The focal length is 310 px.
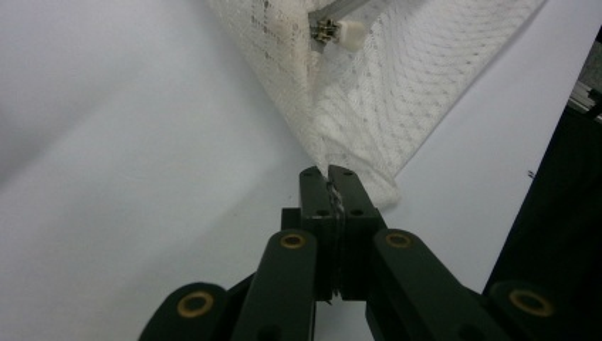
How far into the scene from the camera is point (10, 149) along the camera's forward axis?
0.364 ft

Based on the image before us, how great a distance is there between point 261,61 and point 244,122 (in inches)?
1.04

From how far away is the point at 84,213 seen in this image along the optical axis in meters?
0.108

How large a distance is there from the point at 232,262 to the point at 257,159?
39mm

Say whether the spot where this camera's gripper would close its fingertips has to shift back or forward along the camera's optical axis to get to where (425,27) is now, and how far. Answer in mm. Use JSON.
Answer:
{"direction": "forward", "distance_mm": 28}

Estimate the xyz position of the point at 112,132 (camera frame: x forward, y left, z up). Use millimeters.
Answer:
(117, 72, 15)

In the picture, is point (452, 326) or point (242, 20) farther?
point (242, 20)

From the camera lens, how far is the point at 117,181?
4.42 inches

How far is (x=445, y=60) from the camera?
13.2cm

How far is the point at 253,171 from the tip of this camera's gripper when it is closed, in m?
0.029

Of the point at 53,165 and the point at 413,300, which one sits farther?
the point at 53,165

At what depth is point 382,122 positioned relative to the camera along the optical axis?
0.377 feet

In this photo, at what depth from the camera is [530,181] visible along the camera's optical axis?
0.132m

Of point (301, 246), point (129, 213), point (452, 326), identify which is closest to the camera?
point (452, 326)

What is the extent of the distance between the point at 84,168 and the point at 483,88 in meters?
0.165

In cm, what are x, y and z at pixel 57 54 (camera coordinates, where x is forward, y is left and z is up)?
(12.3, 9.8, 4.7)

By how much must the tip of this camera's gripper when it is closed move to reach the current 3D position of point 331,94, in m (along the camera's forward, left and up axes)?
(0.002, -0.002, 0.036)

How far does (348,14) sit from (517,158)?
98 millimetres

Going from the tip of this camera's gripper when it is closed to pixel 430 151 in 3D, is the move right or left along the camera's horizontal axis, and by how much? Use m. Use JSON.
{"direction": "right", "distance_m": 0.041}

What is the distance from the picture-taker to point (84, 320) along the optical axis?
0.099 m

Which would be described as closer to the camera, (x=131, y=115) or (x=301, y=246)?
(x=301, y=246)

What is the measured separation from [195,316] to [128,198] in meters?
0.076

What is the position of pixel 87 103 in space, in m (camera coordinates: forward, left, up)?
(0.119, 0.083, 0.026)

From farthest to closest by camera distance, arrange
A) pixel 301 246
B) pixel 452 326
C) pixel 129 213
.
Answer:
pixel 129 213, pixel 301 246, pixel 452 326

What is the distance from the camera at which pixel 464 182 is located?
128mm

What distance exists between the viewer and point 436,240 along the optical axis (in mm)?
119

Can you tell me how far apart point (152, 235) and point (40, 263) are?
0.118ft
